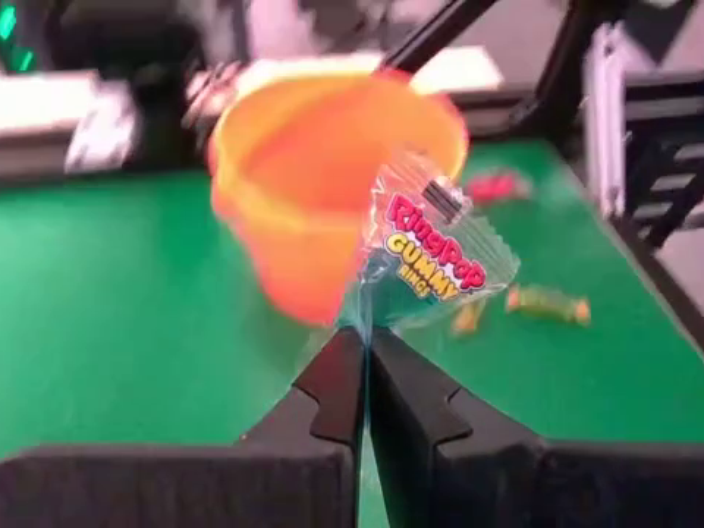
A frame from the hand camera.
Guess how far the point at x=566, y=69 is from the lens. 16.7 in
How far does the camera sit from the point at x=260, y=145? 12.4 in
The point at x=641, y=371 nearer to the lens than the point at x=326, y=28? yep
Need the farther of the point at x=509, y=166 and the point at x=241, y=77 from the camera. the point at x=241, y=77
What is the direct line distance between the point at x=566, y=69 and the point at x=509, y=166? 3.7 in
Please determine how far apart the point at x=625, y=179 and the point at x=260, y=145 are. 16.4 in
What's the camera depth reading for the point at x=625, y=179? 20.9 in
